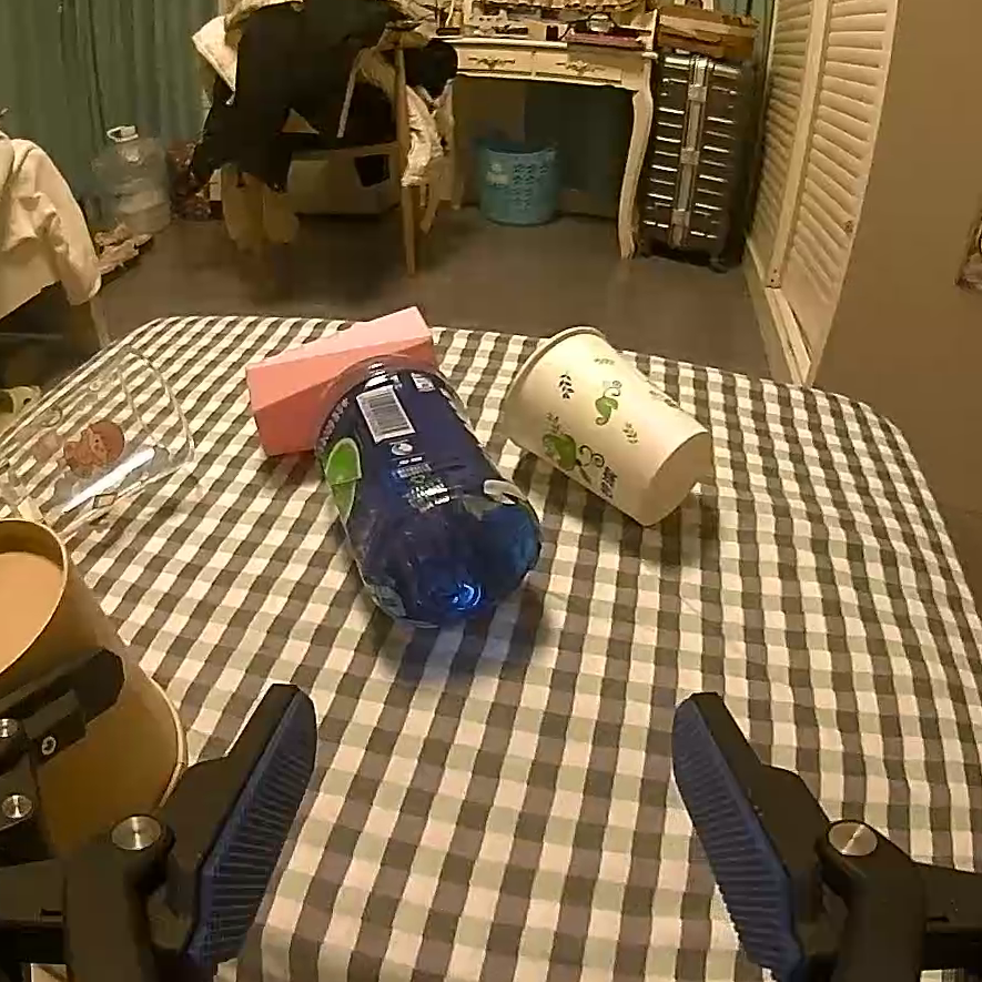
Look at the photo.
Horizontal move in the image needed to bring the white printed paper cup to the pink block @ x=289, y=385: left.
The horizontal direction the blue bottle must move in the image to reach the pink block @ x=289, y=385 is left.
Toward the pink block @ x=289, y=385, the blue bottle must move in the image in this vertical direction: up.
